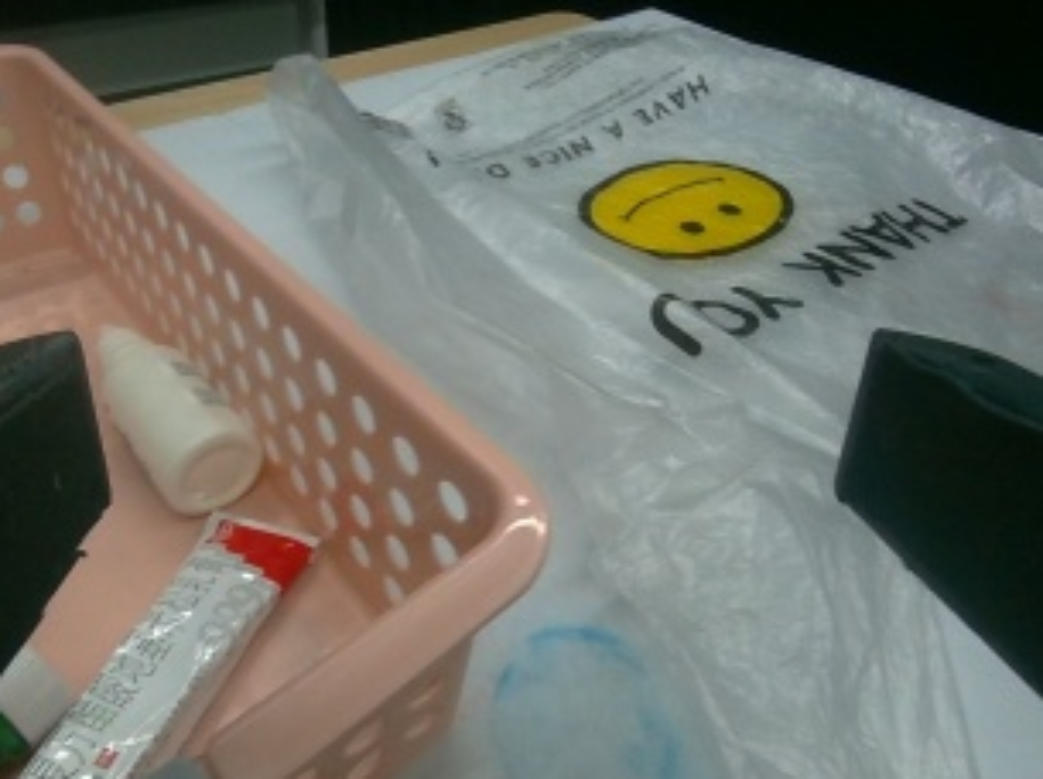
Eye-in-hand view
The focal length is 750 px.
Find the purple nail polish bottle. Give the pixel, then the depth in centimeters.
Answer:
no purple nail polish bottle visible
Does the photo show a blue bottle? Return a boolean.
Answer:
false
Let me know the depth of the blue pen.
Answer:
blue pen not found
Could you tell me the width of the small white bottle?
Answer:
2.9 centimeters
